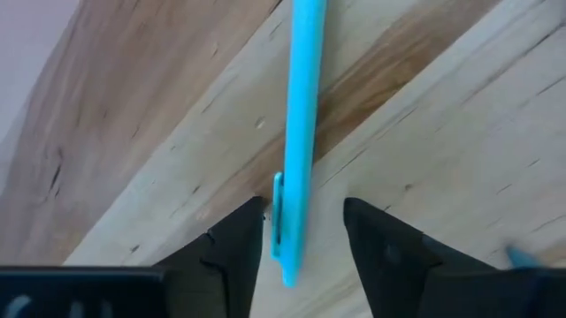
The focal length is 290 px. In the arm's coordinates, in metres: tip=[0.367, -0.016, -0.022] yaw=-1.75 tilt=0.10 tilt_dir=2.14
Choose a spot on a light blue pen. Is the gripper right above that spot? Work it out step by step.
Light blue pen: pixel (299, 132)
Where the gripper would land: (311, 211)
Error right in the image: about -0.006 m
Error up in the image: about 0.037 m
Image right, in the arm's axes = (cos(yaw), sin(yaw)) = (cos(-1.75), sin(-1.75)) = (-0.178, -0.984)
Image up, in the arm's axes = (-sin(yaw), cos(yaw)) = (0.984, -0.178)
Move = error right * image right + error up * image up = -0.006 * (-0.178, -0.984) + 0.037 * (0.984, -0.178) = (0.037, -0.001) m
Goal = tip + move = (0.367, -0.016) + (0.037, -0.001) = (0.404, -0.017) m
Distance to move = sqrt(0.037^2 + (-0.001)^2) = 0.037 m
Lined up (within 0.02 m)? 0.037 >= 0.02, so no
